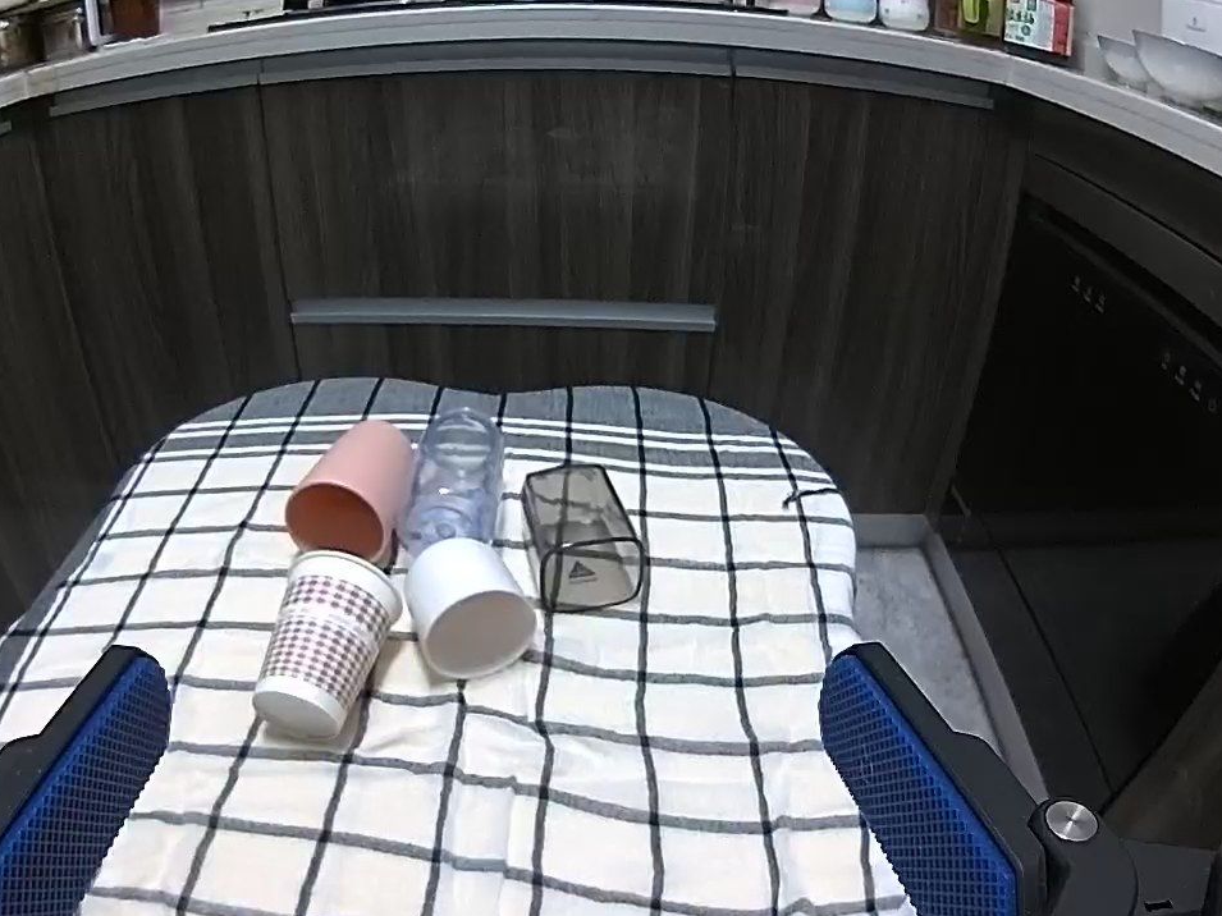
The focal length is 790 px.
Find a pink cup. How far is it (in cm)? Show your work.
Location: (351, 497)
Opposite edges: (305, 477), (407, 497)
Apparent size = √((407 - 305)² + (497 - 477)²) = 104 px
Real size ≈ 7.4 cm
Depth = focal length · real size / apparent size = 790 · 7.4 / 104 = 56.2 cm
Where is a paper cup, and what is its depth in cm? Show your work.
Location: (337, 612)
Opposite edges: (274, 628), (372, 661)
Apparent size = √((372 - 274)² + (661 - 628)²) = 103 px
Real size ≈ 5.8 cm
Depth = focal length · real size / apparent size = 790 · 5.8 / 103 = 44.5 cm
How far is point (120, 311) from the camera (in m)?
1.13
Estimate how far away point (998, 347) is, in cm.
91.7
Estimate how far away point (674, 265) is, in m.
1.00
